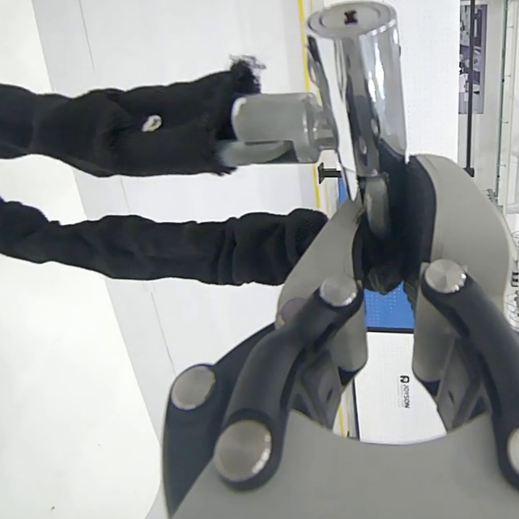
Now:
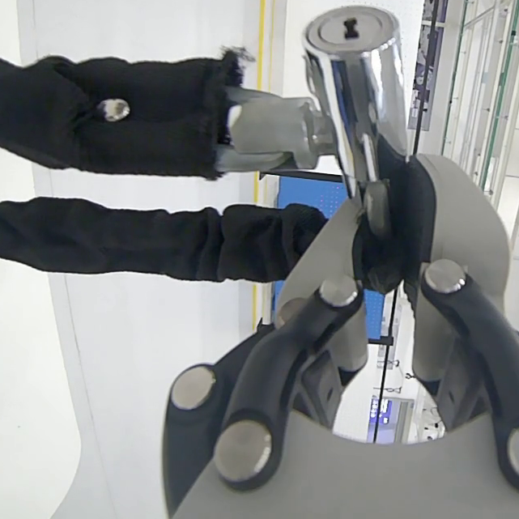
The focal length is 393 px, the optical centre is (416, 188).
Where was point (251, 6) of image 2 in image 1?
[292, 17]
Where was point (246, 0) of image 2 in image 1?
[287, 12]
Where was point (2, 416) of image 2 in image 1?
[80, 438]
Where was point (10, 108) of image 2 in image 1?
moved
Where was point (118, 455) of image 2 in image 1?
hidden
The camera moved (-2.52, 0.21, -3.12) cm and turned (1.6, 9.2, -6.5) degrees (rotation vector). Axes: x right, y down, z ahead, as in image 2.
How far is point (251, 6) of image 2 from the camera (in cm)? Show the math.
In image 1: (292, 17)
Lens distortion: small
With the camera's turn undone = (292, 17) rotated by (-1.6, -9.2, 6.5) degrees = (242, 3)
Shift in x = 242 - 251 = -9 px, too small to triangulate
Depth by eye: about 217.4 cm
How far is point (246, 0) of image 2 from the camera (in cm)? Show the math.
In image 1: (287, 12)
Lens distortion: small
With the camera's turn undone = (287, 12) rotated by (-1.6, -9.2, 6.5) degrees = (237, -4)
Shift in x = 237 - 246 = -9 px, too small to triangulate
Depth by eye: about 210.2 cm
